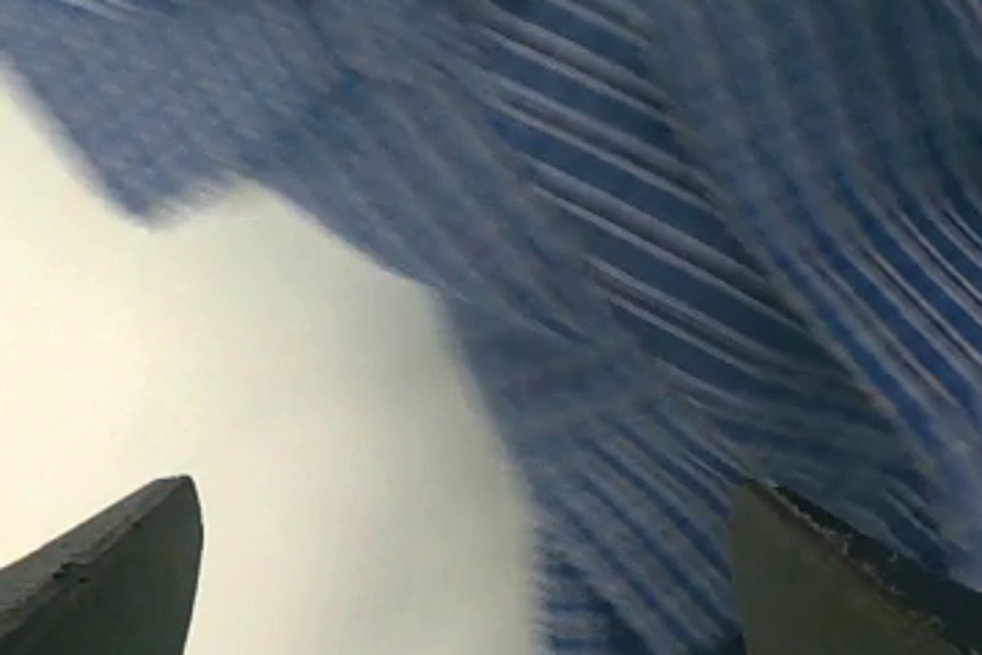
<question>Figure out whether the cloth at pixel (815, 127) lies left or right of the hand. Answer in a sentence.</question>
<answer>With respect to the fingers, the cloth at pixel (815, 127) is located on the right.</answer>
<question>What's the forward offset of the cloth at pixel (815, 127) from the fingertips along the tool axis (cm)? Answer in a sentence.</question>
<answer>The fingertips would draw level with the cloth at pixel (815, 127) after a forward move of 7.3 cm.</answer>
